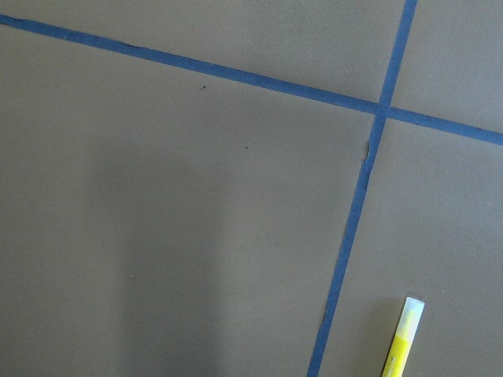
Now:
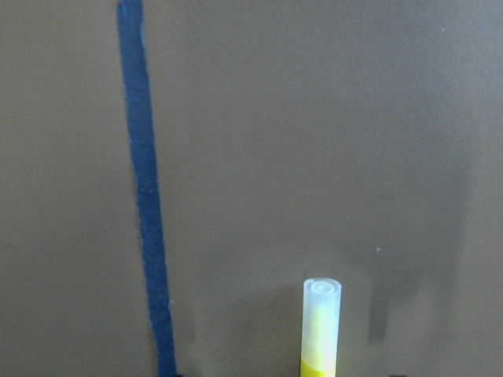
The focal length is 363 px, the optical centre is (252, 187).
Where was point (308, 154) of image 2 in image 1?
[423, 239]
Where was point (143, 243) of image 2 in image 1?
[338, 259]
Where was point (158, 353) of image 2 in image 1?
[325, 315]
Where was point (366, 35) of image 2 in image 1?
[459, 197]
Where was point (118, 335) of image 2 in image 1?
[309, 301]
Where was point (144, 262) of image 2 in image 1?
[335, 268]
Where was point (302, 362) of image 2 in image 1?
[396, 335]
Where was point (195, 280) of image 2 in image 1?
[356, 283]
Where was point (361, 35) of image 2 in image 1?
[457, 197]
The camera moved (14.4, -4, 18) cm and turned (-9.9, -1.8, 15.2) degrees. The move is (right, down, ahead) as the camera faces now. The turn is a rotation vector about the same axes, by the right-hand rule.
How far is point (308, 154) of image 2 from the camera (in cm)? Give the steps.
In image 1: (423, 239)
Lens distortion: small
Corrected for the turn = (423, 239) rotated by (9.9, 1.8, -15.2) degrees = (437, 128)
Disparity in x = 437 − 308 = 129 px
Pixels from centre = 437 − 252 = 185 px
Depth = (focal length × move right − pixels from centre × move ahead) ÷ disparity = (363 × 14.4 − 185 × 18) ÷ 129 = (5227.2 − 3330) ÷ 129 = 1897.2 ÷ 129 = 14.7 cm
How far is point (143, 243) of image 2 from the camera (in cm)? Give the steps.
In image 1: (338, 259)
Lens distortion: small
Corrected for the turn = (338, 259) rotated by (9.9, 1.8, -15.2) degrees = (356, 170)
Disparity in x = 356 − 143 = 213 px
Pixels from centre = 356 − 252 = 104 px
Depth = (focal length × move right − pixels from centre × move ahead) ÷ disparity = (363 × 14.4 − 104 × 18) ÷ 213 = (5227.2 − 1872) ÷ 213 = 3355.2 ÷ 213 = 15.8 cm
